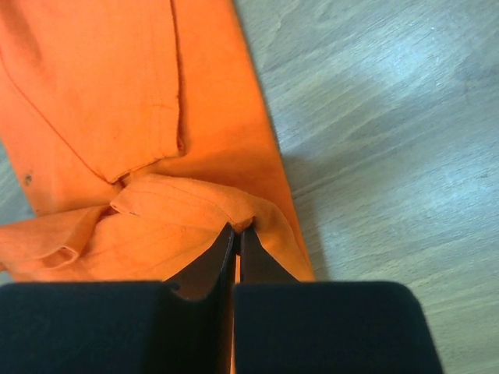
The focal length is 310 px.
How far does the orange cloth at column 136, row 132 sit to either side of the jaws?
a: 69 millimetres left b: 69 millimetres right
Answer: a
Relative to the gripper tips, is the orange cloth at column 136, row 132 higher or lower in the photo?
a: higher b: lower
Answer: a
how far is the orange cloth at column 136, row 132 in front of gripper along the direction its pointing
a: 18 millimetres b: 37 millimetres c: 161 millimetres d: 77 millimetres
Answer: d
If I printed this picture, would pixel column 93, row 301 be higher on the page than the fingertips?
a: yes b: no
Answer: b
